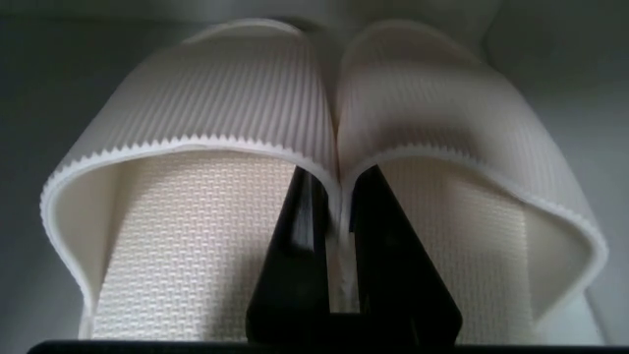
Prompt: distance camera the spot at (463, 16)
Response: The camera sees the spot at (463, 16) at a depth of 20.5 cm.

